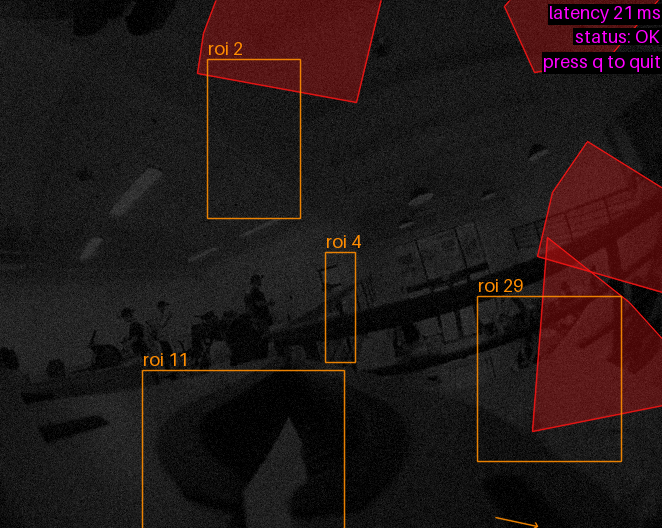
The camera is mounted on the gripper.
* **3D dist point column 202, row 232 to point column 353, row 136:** 4.6 meters.
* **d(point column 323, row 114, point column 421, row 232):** 5.0 meters.
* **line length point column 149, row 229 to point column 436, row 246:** 8.2 meters.
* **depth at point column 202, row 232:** 5.1 meters.
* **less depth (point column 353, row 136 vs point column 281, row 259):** Point column 353, row 136.
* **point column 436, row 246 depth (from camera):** 6.4 meters.
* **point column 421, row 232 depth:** 6.5 meters.
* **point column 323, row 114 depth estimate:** 2.6 meters.
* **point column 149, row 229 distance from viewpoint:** 3.8 meters.
